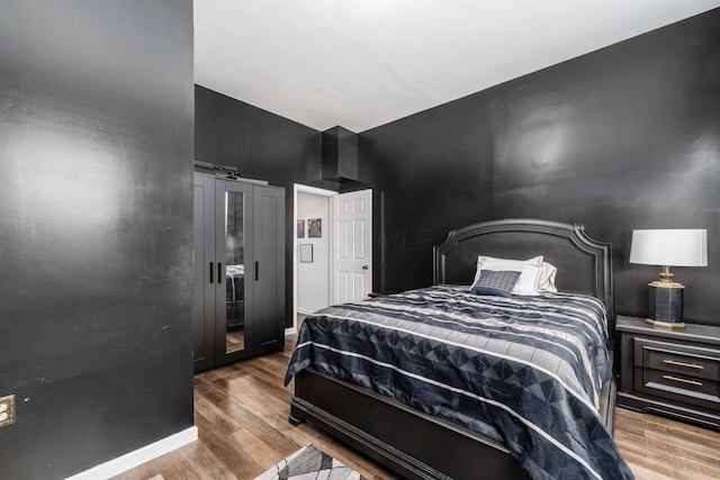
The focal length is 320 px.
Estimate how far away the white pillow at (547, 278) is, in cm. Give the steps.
Edges: (544, 260), (543, 292)
Real span ≈ 29.3 cm
Span in pixels = √((544 − 543)² + (292 − 260)²) = 32 px
Depth = focal length × real span / span in pixels = 320 × 29.3 / 32 = 293.0 cm
